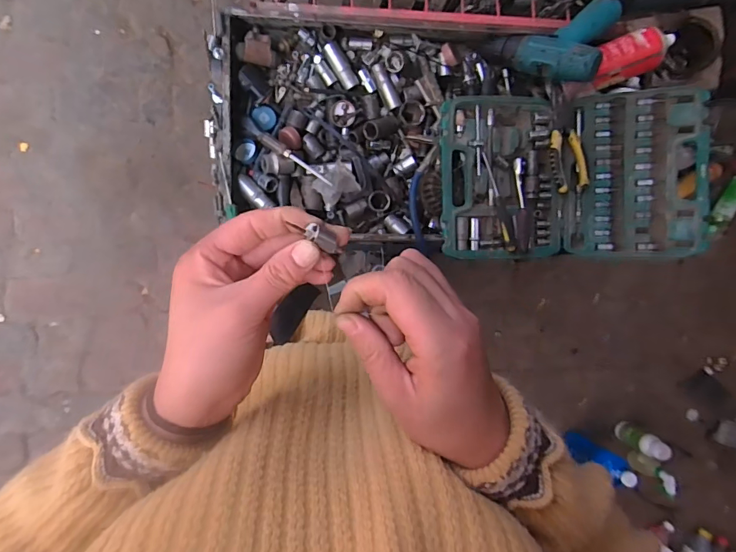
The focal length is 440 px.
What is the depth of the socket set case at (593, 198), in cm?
65.9
